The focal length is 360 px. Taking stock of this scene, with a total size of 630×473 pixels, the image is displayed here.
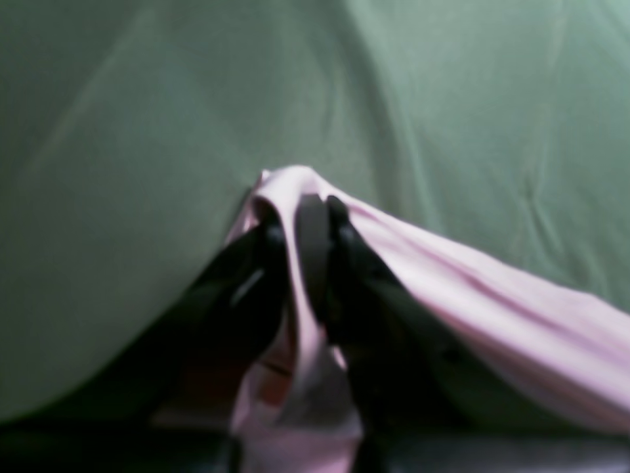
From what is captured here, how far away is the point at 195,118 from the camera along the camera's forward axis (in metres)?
0.17

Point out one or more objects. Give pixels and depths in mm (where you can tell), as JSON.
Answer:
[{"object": "t-shirt", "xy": [528, 309]}, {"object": "table", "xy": [102, 165], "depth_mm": 155}]

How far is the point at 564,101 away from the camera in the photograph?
25.5cm

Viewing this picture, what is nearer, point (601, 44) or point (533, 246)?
point (533, 246)

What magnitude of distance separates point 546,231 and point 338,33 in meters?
0.17

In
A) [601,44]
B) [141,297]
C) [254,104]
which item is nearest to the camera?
[141,297]

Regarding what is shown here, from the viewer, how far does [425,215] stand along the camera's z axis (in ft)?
0.66

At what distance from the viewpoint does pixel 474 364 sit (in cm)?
6.3

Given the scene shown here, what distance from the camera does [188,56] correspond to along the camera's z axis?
0.18 meters

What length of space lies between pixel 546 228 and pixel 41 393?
0.28 metres

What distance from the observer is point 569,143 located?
0.25 m

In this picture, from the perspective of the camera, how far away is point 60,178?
5.85 inches

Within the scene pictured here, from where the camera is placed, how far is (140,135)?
0.16m

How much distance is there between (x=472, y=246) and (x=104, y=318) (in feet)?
0.62

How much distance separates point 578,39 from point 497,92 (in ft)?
0.33

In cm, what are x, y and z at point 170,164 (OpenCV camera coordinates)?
(-6.7, -3.4, 16.4)

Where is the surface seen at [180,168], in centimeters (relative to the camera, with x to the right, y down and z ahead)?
(-6.3, -3.2, 16.5)

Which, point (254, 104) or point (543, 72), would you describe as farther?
point (543, 72)
